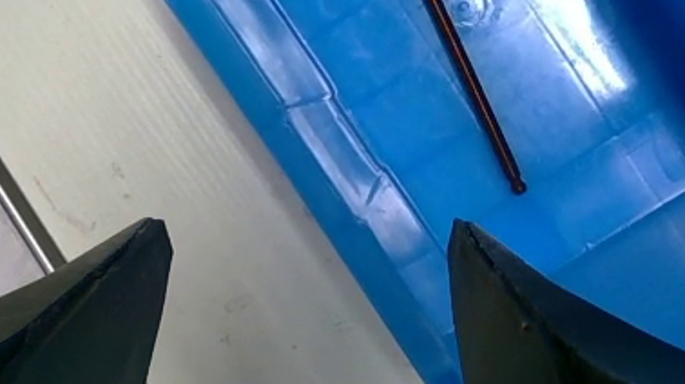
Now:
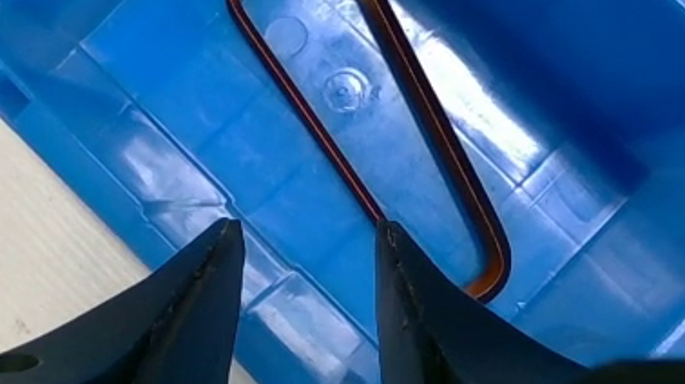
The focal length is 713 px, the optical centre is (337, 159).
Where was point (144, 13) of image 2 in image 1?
out of view
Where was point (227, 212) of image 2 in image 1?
[328, 106]
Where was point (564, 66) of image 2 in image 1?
out of view
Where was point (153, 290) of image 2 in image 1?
on the gripper
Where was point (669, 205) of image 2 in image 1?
out of view
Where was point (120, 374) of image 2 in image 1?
on the gripper
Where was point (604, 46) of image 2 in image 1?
out of view
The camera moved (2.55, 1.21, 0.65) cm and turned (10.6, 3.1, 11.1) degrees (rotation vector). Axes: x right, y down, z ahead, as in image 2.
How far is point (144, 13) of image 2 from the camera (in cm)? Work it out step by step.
Match in image 1: out of view, so can't triangulate
Estimated depth: about 29.2 cm
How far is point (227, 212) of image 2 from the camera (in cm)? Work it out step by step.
Match in image 1: (328, 106)
Lens distortion: small
Without the rotation = (328, 106) rotated by (-10.6, -3.1, -11.1) degrees = (292, 244)
Disparity in x = 292 - 227 = 65 px
Pixels from centre = 292 - 337 = -45 px
Depth = (focal length * move right - pixels from centre * move ahead) / disparity = (713 * 2.55 - (-45) * 0.65) / 65 = (1818.15 - (-29.25)) / 65 = 1847.4 / 65 = 28.4 cm
